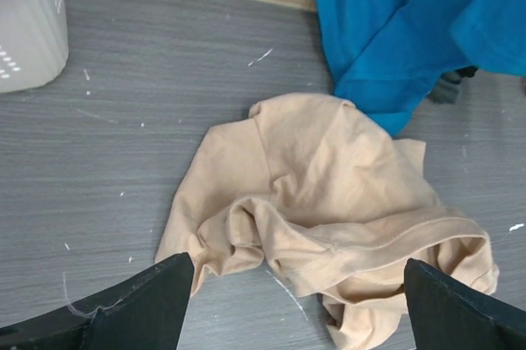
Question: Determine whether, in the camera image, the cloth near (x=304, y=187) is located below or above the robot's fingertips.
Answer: above

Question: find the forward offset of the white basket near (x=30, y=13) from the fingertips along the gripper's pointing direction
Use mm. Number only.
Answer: 179

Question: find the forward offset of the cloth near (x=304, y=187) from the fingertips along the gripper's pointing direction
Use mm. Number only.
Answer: 190

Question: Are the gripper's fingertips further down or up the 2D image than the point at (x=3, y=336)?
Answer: up

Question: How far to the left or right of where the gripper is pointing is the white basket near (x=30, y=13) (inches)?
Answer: left: 7.0

